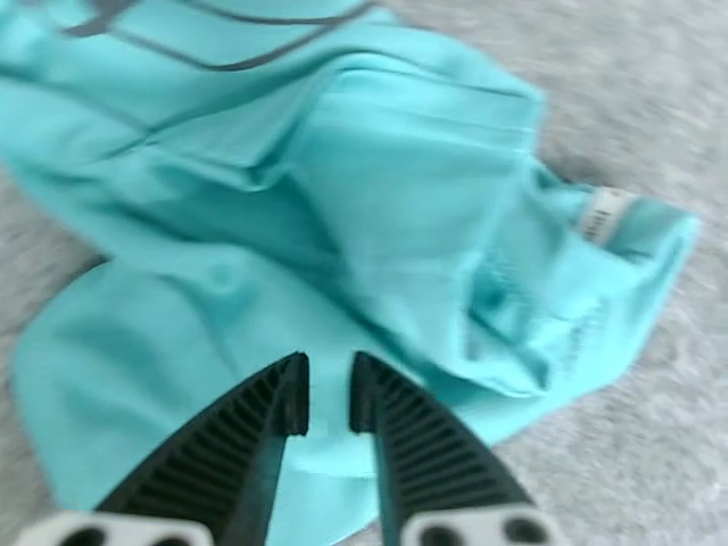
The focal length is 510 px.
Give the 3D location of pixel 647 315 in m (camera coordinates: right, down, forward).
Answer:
(0.088, 0.013, 0.165)

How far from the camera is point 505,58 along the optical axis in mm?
187

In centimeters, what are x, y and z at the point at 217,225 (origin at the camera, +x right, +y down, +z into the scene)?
(-4.9, -1.5, 16.1)

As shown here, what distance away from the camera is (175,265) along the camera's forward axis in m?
0.151

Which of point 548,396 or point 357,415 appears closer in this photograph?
point 357,415

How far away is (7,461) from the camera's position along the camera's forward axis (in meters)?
0.164

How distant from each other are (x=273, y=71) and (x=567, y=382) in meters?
0.138

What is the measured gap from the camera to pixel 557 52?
0.616ft

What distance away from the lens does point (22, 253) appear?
0.172m

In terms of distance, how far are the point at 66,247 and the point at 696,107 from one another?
22.8 centimetres

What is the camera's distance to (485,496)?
82 millimetres

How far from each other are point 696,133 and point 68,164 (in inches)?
8.40

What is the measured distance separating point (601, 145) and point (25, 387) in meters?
0.209

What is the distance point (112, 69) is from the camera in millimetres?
165

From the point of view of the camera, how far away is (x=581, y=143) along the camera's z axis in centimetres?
18.5

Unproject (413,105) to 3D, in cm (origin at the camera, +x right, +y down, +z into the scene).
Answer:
(1.3, -5.4, 16.6)

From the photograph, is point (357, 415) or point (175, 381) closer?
point (357, 415)

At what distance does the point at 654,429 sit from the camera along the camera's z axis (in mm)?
175

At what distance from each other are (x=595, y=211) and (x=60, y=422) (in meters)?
0.178

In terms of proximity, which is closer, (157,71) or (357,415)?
(357,415)

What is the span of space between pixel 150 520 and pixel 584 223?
0.142 metres
